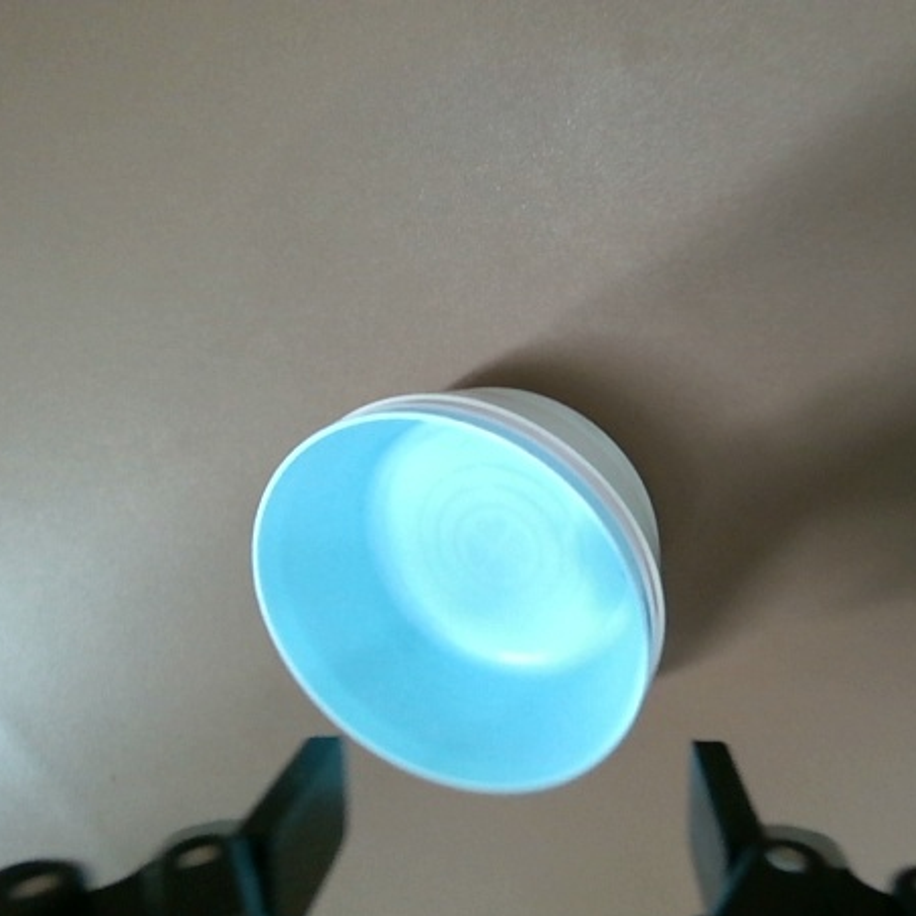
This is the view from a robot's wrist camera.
Query: Should the end effector go left or right so it's aligned with the white bowl at column 623, row 529?
Result: right
Query: How big a vertical shift, in the gripper's own frame, aims the gripper at the white bowl at column 623, row 529? I need it in inches.
Result: 1.8 up
Query: what's the forward distance to the white bowl at column 623, row 529 from the fingertips along the gripper's pointing direction
I need it in inches. Just the number.
Result: 1.7
